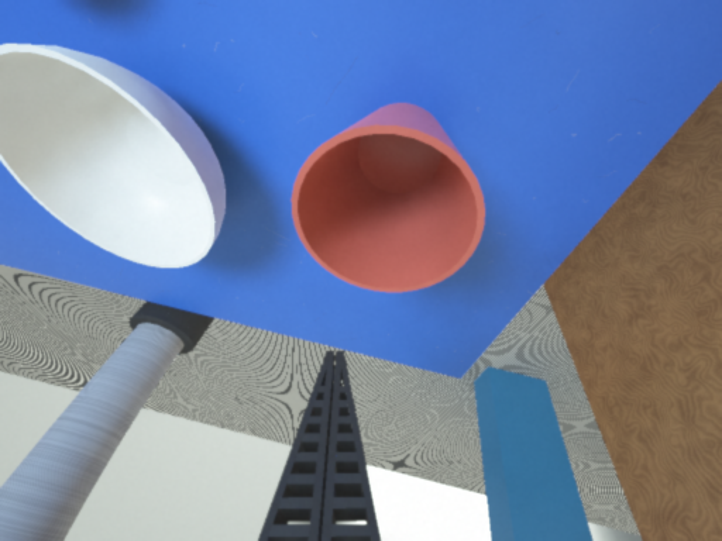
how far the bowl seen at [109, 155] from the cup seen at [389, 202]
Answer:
22cm
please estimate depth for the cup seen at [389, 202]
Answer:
21cm
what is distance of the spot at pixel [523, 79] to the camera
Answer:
16cm
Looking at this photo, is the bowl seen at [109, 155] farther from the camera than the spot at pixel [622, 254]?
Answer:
No
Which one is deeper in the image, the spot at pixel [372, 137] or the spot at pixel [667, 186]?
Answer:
The spot at pixel [667, 186]
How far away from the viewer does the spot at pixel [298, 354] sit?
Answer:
226cm
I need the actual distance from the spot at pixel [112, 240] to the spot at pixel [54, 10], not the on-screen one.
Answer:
15cm
